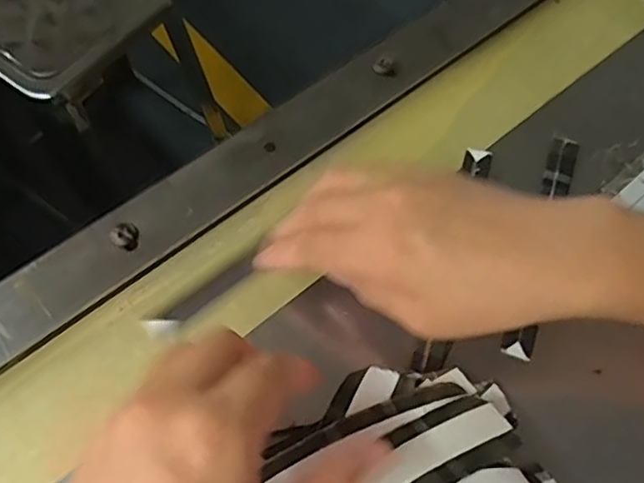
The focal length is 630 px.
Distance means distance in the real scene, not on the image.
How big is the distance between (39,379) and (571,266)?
0.835 ft

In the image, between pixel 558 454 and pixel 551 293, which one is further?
pixel 558 454

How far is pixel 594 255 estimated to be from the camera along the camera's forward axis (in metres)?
0.25

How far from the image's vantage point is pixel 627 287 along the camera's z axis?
255mm

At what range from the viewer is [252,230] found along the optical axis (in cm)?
34.6

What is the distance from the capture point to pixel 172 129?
4.509 feet

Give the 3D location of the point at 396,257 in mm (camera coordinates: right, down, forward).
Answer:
(32, 7, 268)

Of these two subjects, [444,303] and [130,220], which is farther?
[130,220]

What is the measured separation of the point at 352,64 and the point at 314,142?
6.3 centimetres

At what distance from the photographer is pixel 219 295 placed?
0.33m

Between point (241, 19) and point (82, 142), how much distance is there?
81.9 cm

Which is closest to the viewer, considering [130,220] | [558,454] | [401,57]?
[558,454]

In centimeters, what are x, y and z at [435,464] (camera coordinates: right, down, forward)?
(4.6, 9.1, 25.5)

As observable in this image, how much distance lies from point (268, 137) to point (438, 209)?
0.423 ft

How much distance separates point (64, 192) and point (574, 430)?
3.412 ft

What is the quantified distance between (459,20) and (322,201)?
190 mm

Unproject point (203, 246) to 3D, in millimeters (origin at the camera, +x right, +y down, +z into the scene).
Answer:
(-65, 3, 348)

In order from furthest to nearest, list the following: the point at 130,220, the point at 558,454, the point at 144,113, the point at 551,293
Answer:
the point at 144,113
the point at 130,220
the point at 558,454
the point at 551,293

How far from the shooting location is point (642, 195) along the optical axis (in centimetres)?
36.4

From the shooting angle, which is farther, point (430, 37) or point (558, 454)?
point (430, 37)

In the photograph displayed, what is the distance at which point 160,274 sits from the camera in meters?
0.34

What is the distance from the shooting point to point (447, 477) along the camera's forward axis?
251mm

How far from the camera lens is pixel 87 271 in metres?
0.33
